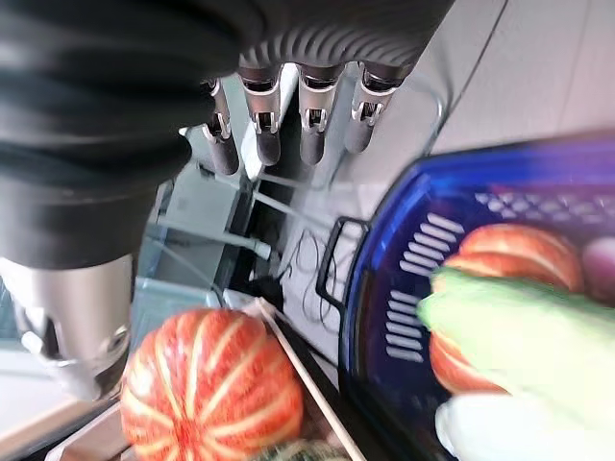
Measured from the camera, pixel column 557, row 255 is 28.8 cm away.
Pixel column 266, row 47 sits 7.2 cm from the camera.
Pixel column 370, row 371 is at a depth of 43.4 cm.
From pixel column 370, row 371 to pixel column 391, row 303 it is 10.2 cm.
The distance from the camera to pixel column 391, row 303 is 46.1 cm.
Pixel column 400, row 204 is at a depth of 43.2 cm.
